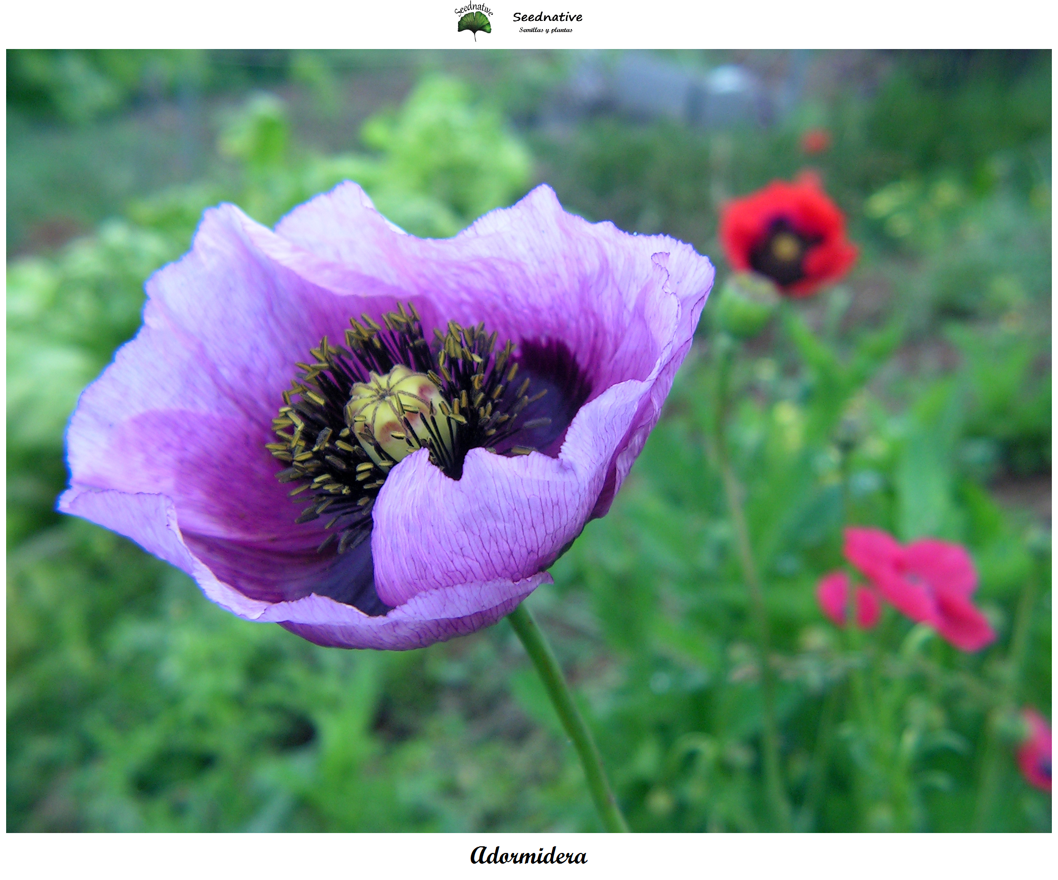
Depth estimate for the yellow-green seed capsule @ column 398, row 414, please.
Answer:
169 mm
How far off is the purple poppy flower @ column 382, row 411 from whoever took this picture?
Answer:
169 mm
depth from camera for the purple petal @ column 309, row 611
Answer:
139 mm
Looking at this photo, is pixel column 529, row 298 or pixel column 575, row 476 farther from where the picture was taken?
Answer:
pixel column 529, row 298
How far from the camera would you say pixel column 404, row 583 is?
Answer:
149 mm
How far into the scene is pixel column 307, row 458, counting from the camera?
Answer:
172 mm
